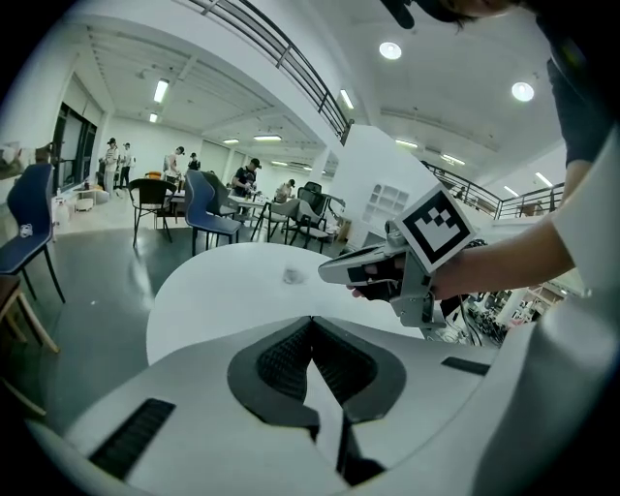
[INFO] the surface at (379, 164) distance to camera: 364 centimeters.
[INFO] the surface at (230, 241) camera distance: 115 centimeters.
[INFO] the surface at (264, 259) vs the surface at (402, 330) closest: The surface at (402, 330).
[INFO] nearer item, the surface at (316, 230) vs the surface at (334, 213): The surface at (316, 230).
